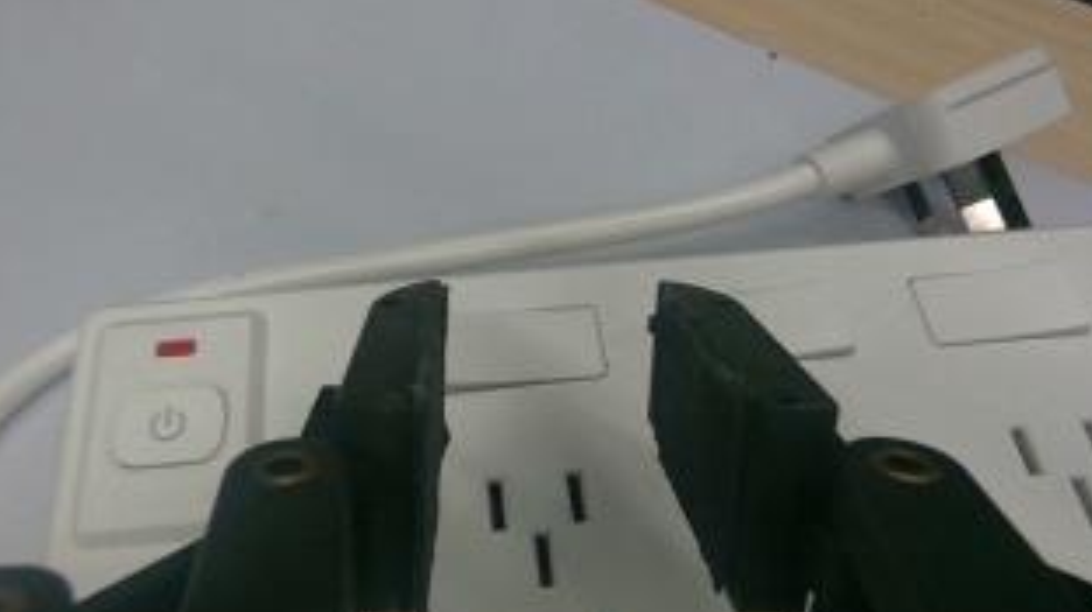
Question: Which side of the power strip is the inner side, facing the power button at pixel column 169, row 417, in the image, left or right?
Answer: left

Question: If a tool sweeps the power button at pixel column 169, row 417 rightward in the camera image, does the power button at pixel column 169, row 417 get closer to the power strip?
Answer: yes

